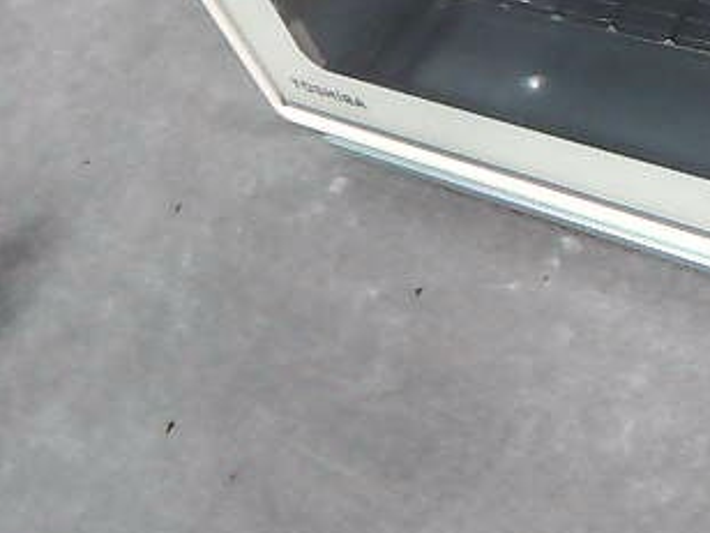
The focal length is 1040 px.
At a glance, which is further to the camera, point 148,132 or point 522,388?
point 148,132

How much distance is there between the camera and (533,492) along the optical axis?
37.9 cm

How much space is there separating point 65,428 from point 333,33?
8.30 inches

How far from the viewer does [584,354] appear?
40.3 cm

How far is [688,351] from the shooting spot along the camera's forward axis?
38.7 cm

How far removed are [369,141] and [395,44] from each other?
5.6cm

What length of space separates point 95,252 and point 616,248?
26.2cm

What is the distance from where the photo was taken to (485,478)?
0.39m

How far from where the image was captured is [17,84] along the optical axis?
0.64 metres

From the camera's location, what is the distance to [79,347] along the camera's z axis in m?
0.51

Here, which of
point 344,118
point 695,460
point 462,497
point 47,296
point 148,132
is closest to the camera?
point 695,460

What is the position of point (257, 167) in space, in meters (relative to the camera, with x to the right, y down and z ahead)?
(-0.048, -0.048, 0.533)

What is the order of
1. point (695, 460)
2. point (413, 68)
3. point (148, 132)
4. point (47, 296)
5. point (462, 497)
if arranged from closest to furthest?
1. point (695, 460)
2. point (462, 497)
3. point (413, 68)
4. point (47, 296)
5. point (148, 132)

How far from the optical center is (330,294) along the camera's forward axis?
47.0 centimetres

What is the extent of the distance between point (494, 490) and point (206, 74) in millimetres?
303

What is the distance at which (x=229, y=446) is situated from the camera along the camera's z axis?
44.4 cm

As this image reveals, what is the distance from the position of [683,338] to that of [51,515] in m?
0.28

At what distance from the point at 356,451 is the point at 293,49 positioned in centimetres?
17.2

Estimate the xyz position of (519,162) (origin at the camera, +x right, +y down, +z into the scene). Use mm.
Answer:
(66, -42, 417)

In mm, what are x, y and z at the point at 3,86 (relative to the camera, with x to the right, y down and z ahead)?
(-199, -101, 645)

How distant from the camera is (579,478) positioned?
0.38 metres

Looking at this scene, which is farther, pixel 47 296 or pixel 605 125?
pixel 47 296

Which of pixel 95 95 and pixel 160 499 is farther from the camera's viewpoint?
pixel 95 95
